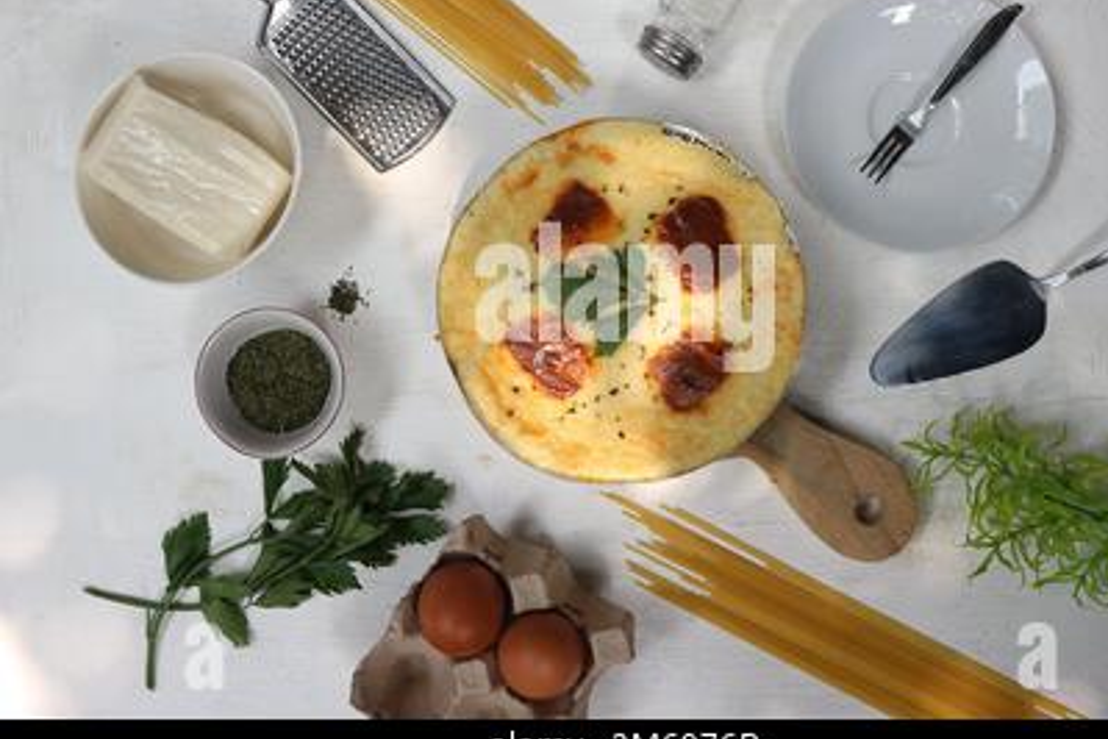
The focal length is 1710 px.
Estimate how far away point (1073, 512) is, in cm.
87.2
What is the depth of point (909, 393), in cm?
90.5
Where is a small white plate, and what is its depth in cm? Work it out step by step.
Location: (956, 140)
Edges: (806, 43), (1034, 195)
Apparent size = √((1034 - 806)² + (195 - 43)²) = 274 px
Actual size ≈ 14.2 cm
Depth = focal length · actual size / apparent size = 1710 · 14.2 / 274 = 88.6 cm
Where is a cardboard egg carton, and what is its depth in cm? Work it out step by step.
Location: (479, 679)
Edges: (354, 695), (601, 598)
Apparent size = √((601 - 354)² + (695 - 598)²) = 265 px
Actual size ≈ 13.4 cm
Depth = focal length · actual size / apparent size = 1710 · 13.4 / 265 = 86.5 cm
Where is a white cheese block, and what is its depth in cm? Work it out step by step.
Location: (187, 170)
Edges: (104, 120), (267, 220)
Apparent size = √((267 - 104)² + (220 - 120)²) = 191 px
Actual size ≈ 9.6 cm
Depth = focal length · actual size / apparent size = 1710 · 9.6 / 191 = 85.9 cm
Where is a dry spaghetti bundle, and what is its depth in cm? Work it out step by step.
Location: (820, 629)
Edges: (609, 495), (1070, 718)
Apparent size = √((1070 - 609)² + (718 - 495)²) = 512 px
Actual size ≈ 27.2 cm
Depth = focal length · actual size / apparent size = 1710 · 27.2 / 512 = 90.8 cm
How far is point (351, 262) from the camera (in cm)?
90.7
